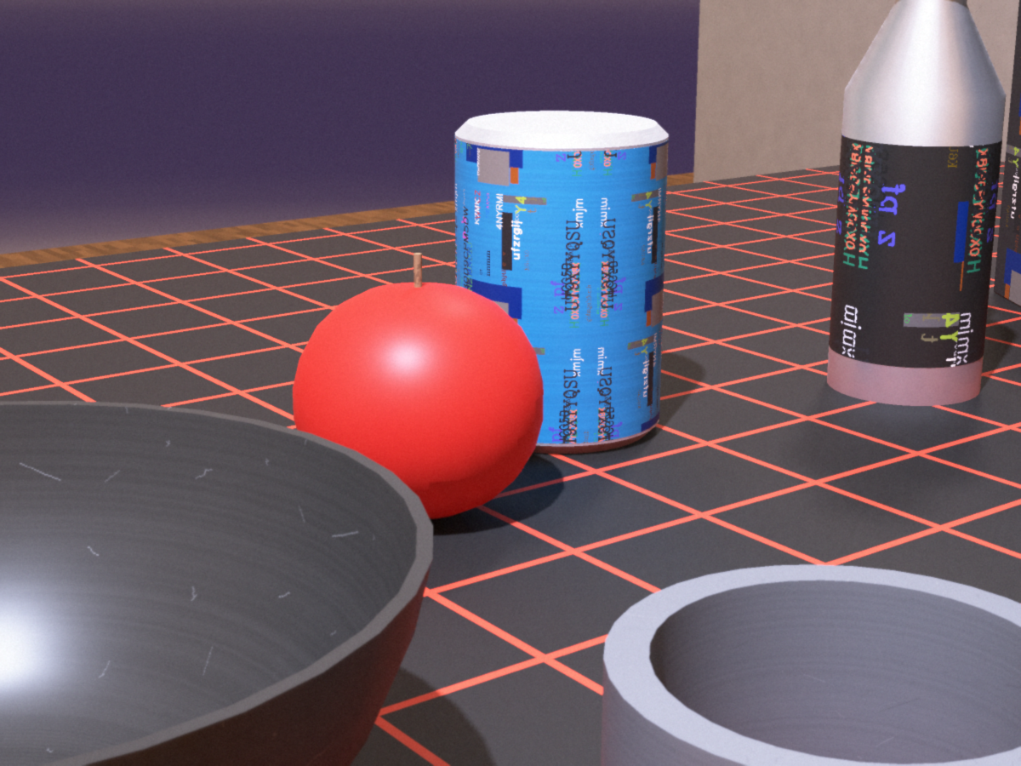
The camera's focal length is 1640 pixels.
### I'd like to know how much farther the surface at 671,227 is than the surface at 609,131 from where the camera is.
approximately 435 millimeters

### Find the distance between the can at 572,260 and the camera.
approximately 544 millimeters

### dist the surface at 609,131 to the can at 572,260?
approximately 44 millimeters

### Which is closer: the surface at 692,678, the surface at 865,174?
the surface at 692,678

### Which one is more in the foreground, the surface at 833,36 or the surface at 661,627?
the surface at 661,627

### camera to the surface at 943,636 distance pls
approximately 331 millimeters

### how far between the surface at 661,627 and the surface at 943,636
approximately 60 millimeters

